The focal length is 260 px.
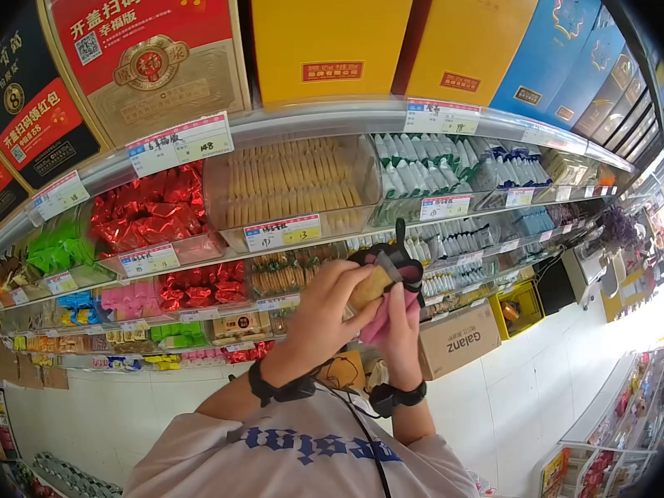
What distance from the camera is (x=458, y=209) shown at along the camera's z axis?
0.407 meters

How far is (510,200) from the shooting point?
1.412ft

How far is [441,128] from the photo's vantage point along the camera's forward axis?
24.6 centimetres

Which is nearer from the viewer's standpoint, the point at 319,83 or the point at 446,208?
the point at 319,83

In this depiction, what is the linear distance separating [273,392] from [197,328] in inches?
24.05

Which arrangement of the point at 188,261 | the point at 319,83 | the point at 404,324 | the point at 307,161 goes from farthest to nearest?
the point at 307,161 → the point at 188,261 → the point at 404,324 → the point at 319,83

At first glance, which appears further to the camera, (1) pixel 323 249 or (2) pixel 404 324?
(1) pixel 323 249

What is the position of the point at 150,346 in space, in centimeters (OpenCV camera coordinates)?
(-71.4, 38.2, 76.2)

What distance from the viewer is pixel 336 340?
0.921 feet

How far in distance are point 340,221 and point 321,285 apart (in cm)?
17.0

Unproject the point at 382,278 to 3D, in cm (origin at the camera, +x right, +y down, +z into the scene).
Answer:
(6.1, 3.6, 30.2)

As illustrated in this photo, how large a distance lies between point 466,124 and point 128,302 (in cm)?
84.1

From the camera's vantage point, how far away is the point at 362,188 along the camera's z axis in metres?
0.446

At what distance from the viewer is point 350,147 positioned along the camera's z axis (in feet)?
1.575

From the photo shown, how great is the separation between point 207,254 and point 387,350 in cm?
30.5

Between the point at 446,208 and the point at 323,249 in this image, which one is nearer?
the point at 446,208

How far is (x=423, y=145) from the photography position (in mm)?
413

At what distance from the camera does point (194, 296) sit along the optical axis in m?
0.546

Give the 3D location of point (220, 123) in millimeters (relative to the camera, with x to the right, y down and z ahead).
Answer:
(-95, -109, 186)

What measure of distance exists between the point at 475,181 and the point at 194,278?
685mm

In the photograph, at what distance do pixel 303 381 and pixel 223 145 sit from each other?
0.318 m

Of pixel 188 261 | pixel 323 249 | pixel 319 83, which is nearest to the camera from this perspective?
pixel 319 83

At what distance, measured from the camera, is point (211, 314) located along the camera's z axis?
56.9 centimetres
